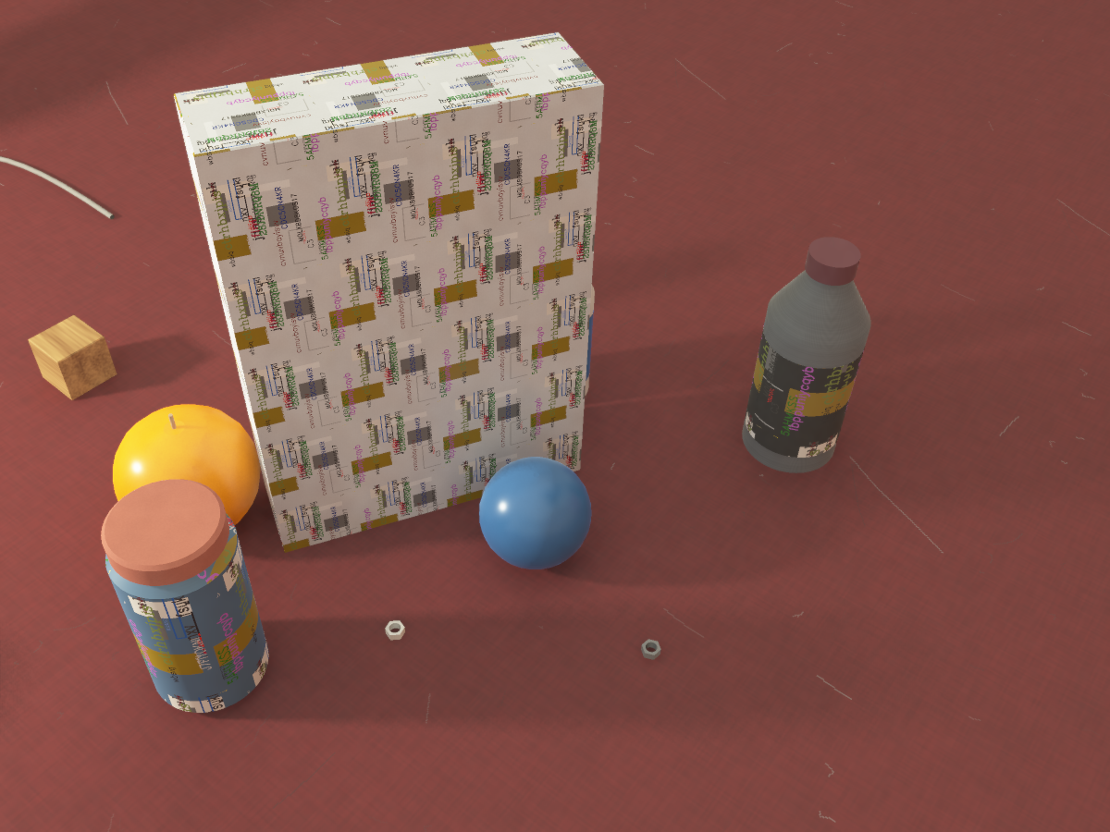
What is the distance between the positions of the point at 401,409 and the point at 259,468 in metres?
0.109

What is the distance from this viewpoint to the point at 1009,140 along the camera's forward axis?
1047 mm

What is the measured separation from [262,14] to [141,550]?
84.5 centimetres

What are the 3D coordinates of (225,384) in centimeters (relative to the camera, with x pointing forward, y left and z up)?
(78.3, 23.2, 2.2)

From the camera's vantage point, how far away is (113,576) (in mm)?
529

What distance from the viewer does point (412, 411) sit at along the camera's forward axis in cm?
63.8

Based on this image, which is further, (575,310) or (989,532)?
(989,532)

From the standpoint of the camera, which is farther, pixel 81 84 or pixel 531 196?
pixel 81 84

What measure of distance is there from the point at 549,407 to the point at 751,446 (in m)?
0.150

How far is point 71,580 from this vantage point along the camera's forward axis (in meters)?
0.660

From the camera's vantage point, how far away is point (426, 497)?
2.275 ft

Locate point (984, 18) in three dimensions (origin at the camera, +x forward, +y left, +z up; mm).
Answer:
(1234, -475, 440)

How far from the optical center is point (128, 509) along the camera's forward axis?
1.754ft

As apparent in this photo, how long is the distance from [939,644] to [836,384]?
6.47 inches

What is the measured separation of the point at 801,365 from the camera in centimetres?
67.3

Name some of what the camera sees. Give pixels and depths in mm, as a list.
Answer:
- block (72, 357): 749 mm
- bottle (807, 361): 670 mm

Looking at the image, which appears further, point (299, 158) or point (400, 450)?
point (400, 450)

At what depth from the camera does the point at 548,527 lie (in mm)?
631
